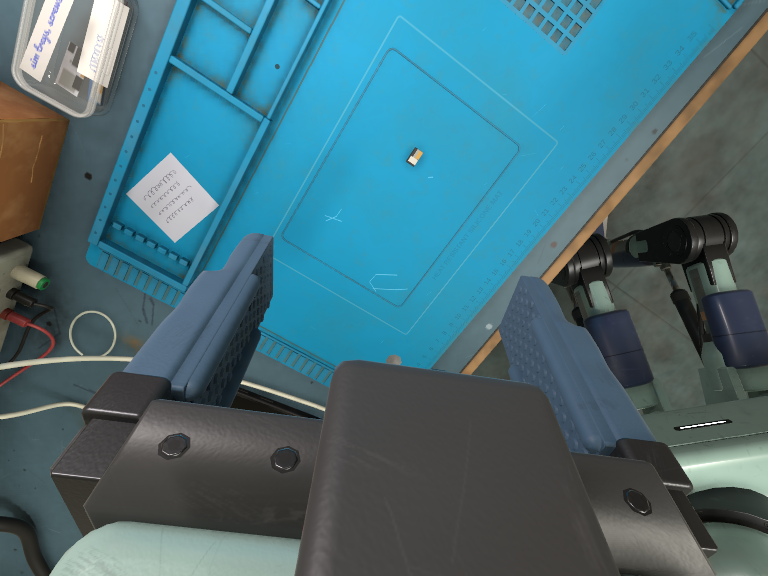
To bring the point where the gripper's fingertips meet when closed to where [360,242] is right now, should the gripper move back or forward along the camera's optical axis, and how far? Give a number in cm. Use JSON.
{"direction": "forward", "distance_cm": 15.8}

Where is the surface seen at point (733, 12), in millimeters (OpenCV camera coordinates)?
(225, -177, 255)

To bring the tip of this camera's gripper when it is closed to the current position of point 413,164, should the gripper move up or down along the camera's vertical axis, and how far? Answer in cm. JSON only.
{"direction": "up", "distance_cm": 8.9}

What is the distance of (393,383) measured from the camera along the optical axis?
5.3 centimetres

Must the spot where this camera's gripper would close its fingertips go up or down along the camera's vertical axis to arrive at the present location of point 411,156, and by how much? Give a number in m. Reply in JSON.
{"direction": "up", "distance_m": 0.094}

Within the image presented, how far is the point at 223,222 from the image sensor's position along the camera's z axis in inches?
12.17

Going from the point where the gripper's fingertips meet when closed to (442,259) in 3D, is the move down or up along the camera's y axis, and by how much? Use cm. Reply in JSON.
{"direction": "up", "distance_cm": 2.2}

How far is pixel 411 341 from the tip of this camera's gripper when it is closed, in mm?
203

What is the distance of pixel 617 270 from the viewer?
114.9cm

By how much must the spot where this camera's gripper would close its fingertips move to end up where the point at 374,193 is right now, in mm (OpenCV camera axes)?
(-11, -71, 142)

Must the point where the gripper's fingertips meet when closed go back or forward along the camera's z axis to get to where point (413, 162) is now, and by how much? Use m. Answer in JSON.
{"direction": "forward", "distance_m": 0.130}

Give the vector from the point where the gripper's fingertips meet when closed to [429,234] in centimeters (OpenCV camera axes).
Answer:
(3.2, -4.1, 15.6)

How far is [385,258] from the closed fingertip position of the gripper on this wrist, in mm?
165

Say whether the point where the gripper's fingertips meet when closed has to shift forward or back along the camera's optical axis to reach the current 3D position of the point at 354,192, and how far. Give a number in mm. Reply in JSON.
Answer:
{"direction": "forward", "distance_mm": 142}

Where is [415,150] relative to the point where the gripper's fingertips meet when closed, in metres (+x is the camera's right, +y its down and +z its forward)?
(0.019, -0.098, 0.127)

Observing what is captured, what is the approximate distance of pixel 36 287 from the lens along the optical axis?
1.016 ft

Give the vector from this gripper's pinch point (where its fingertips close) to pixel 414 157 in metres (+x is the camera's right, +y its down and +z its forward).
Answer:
(0.018, -0.094, 0.129)
